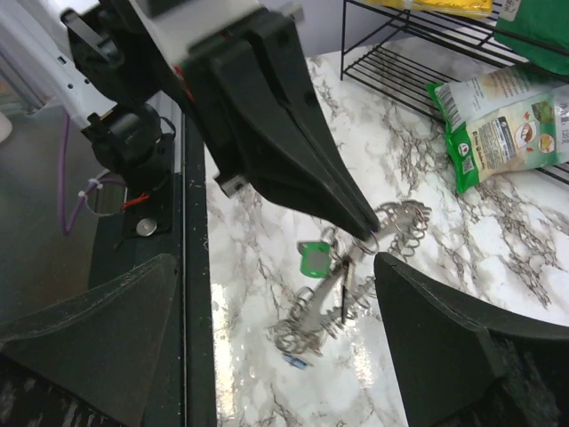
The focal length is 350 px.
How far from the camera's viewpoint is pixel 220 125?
18.8 centimetres

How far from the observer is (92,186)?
55.2 centimetres

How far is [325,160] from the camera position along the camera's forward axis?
18.4cm

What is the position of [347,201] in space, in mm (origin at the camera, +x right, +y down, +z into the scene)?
(32, -7, 186)

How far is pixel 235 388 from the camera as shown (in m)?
0.37

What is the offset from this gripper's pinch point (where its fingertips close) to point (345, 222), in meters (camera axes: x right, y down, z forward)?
(0.038, -0.016, 0.044)

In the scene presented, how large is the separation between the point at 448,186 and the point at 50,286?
22.12 inches

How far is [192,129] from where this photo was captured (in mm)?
611

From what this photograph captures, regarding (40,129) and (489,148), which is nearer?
(489,148)

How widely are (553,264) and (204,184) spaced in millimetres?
473

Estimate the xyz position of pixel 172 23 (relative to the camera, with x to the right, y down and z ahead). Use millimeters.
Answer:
(-53, -89, 160)

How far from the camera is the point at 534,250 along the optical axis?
1.386 feet

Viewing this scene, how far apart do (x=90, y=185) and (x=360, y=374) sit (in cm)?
48.4

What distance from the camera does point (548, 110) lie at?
1.352ft

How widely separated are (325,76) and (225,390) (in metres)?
0.54

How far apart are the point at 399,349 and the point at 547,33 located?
0.42 metres

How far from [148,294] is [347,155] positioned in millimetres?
456

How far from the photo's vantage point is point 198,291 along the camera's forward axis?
17.34 inches

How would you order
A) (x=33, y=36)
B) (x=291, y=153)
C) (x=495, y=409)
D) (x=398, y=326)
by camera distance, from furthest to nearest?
(x=33, y=36) > (x=291, y=153) > (x=398, y=326) > (x=495, y=409)

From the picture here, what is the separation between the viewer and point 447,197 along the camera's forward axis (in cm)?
47.7

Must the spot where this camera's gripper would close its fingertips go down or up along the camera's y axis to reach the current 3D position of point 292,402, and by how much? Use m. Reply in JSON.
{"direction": "down", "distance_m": 0.175}

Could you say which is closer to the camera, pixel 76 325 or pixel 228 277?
pixel 76 325

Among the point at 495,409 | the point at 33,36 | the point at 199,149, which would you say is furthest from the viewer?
the point at 199,149

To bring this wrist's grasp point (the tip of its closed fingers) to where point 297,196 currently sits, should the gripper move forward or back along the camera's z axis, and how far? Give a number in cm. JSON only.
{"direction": "forward", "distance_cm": 6.0}

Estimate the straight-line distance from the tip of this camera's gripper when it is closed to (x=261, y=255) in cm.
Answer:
31.2

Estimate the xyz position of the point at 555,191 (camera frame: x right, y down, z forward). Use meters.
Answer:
(0.361, -0.032, 0.464)

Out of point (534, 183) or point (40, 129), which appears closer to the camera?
point (534, 183)
